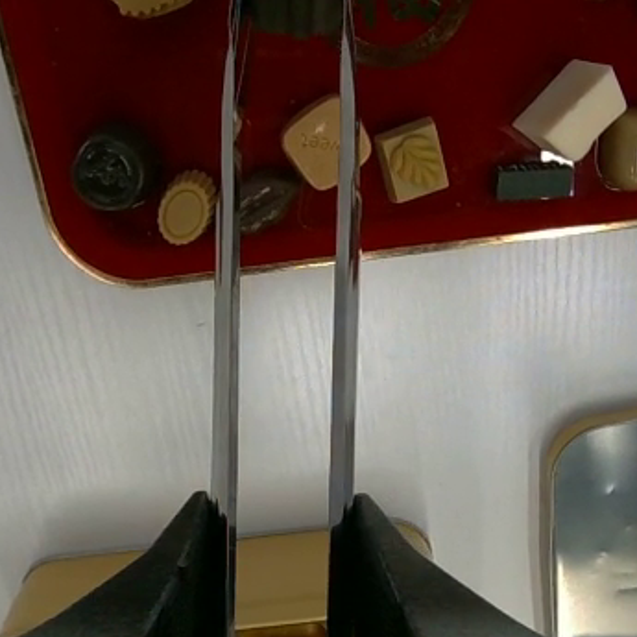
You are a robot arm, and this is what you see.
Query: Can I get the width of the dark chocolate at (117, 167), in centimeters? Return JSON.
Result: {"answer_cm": 2.8}
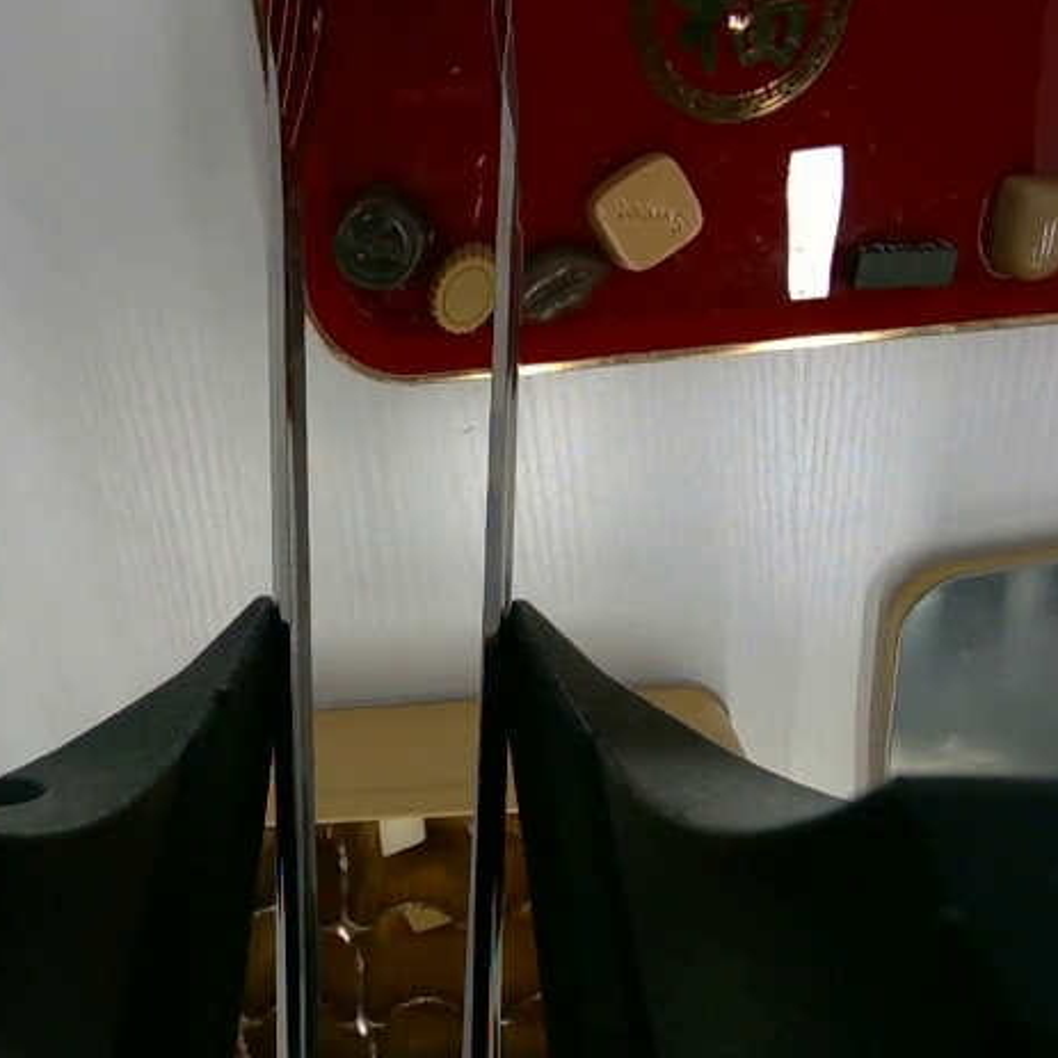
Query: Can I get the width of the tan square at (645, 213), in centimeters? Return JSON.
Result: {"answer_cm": 2.6}
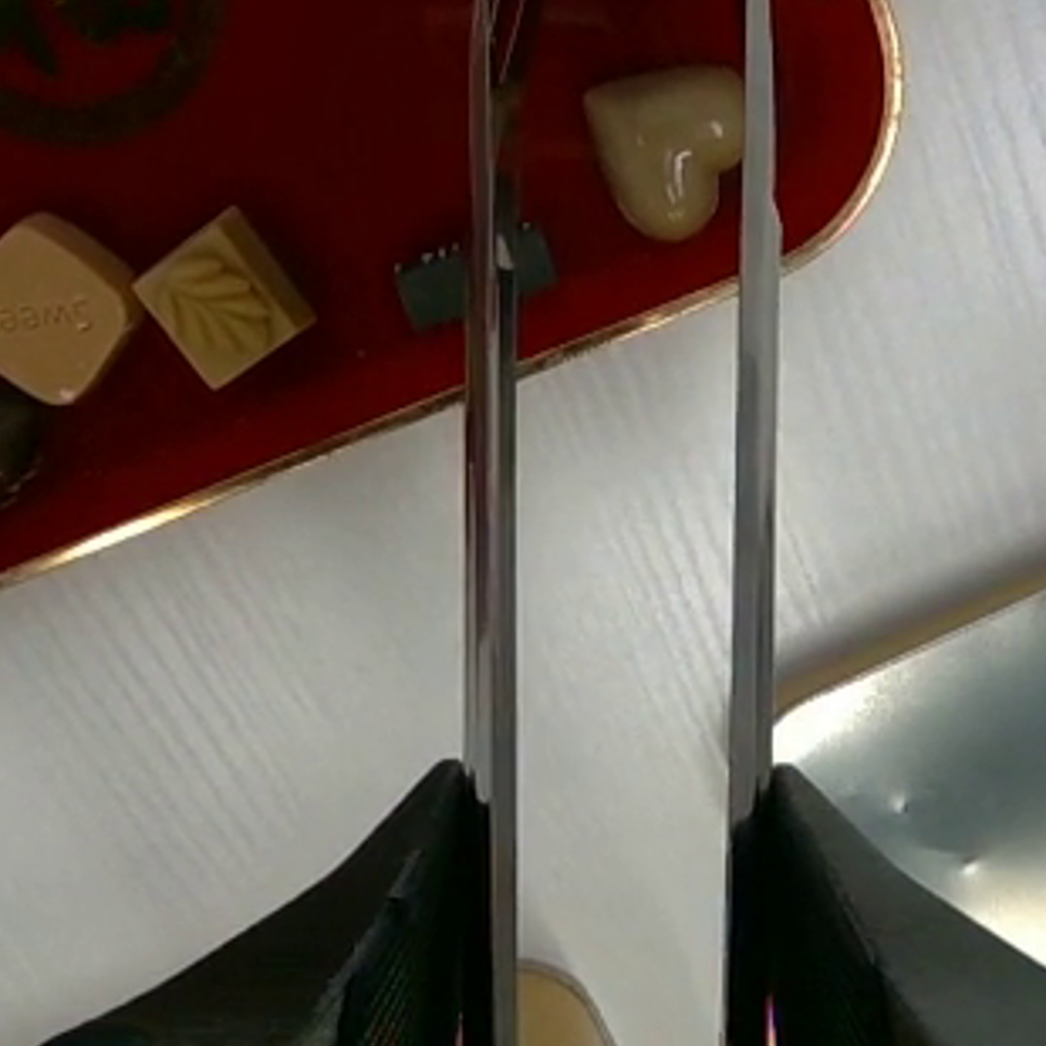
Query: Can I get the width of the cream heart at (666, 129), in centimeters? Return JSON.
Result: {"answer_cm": 2.3}
